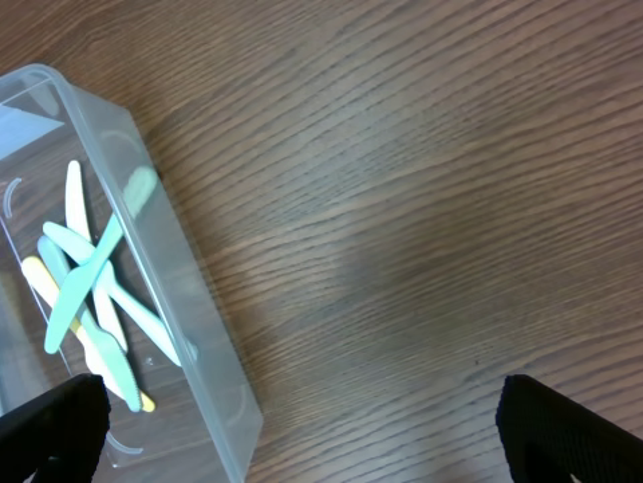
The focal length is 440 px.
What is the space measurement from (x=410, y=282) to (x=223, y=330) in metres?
0.16

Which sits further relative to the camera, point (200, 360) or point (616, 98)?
point (616, 98)

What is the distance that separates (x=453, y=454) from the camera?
13.97 inches

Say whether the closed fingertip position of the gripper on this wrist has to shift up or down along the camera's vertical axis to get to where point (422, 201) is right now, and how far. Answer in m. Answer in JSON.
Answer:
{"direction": "up", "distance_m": 0.064}

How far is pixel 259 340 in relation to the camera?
36.3cm

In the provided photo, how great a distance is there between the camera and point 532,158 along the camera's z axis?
1.048 ft

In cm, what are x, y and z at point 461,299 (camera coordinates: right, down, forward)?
(10.6, 4.4, 33.8)

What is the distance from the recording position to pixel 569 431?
0.07 meters

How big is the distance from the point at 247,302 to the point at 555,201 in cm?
24.7

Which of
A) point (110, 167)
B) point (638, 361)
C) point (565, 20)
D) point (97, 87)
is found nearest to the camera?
point (110, 167)

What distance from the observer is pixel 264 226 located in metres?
0.35

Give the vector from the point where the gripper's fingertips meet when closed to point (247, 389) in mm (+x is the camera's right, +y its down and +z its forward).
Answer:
(-56, 87, 259)

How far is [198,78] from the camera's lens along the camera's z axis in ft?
1.12

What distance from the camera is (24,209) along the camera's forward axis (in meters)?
0.37

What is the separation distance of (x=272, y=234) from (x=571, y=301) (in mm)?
229

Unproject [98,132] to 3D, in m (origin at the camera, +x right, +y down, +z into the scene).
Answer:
(-0.145, -0.071, 0.273)

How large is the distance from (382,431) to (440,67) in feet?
0.94

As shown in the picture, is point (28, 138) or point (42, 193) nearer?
point (28, 138)

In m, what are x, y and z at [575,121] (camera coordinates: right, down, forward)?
(0.177, -0.084, 0.313)

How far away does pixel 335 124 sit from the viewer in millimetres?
333

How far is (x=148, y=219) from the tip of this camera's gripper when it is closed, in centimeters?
23.4

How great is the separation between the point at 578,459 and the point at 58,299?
387mm

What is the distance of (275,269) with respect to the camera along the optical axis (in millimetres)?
354

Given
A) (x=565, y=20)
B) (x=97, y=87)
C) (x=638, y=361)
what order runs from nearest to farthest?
(x=565, y=20)
(x=638, y=361)
(x=97, y=87)

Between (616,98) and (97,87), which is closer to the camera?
(616,98)

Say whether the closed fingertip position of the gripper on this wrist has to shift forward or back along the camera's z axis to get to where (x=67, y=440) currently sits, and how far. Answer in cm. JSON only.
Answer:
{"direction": "back", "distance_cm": 1.7}

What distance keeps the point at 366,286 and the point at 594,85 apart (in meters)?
0.21
